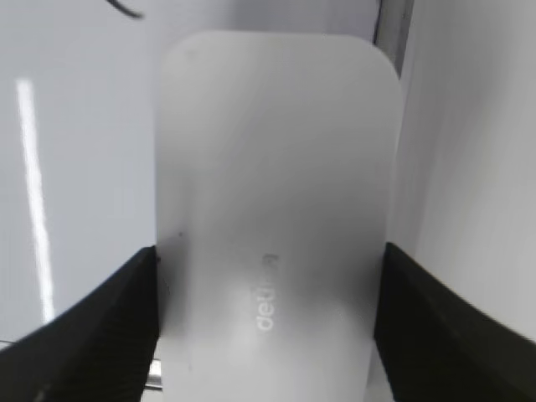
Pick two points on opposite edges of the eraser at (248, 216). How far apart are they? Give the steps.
True size ≈ 6.2 cm
Endpoints: (157, 216), (386, 218)
Apparent size = sqrt((386 - 157)^2 + (218 - 216)^2) = 229 px
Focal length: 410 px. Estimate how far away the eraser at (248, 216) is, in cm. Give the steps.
Distance from the camera = focal length * true size / apparent size = 410 * 6.2 / 229 = 11.1 cm
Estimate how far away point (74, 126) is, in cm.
21.3
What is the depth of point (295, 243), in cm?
11.2
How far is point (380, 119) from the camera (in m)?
0.104
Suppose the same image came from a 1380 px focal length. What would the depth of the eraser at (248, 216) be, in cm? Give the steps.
Distance from the camera = focal length * true size / apparent size = 1380 * 6.2 / 229 = 37.4 cm
